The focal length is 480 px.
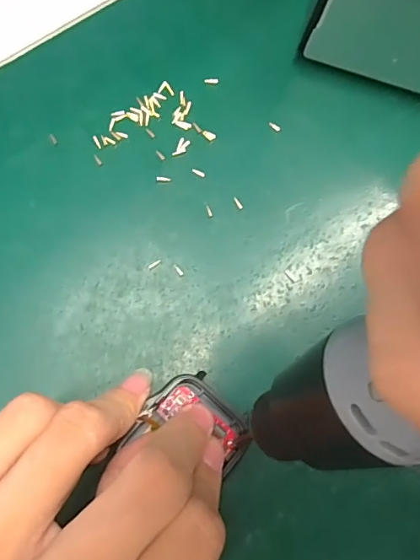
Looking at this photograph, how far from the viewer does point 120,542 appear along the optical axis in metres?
0.110

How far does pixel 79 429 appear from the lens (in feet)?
0.415

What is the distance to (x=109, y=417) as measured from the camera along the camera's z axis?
0.452 ft

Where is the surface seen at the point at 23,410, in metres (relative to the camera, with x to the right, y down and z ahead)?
(-0.054, 0.038, 0.133)

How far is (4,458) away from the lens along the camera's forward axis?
0.403ft

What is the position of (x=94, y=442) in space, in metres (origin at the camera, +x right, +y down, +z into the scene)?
(-0.032, 0.045, 0.128)

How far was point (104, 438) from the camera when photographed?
0.430 ft

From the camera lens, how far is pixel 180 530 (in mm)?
120

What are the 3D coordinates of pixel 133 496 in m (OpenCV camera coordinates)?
(-0.019, 0.054, 0.116)

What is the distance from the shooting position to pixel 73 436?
12.5 centimetres

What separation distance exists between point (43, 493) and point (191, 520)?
0.038m

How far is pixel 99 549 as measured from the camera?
0.106m

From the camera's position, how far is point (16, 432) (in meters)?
0.129
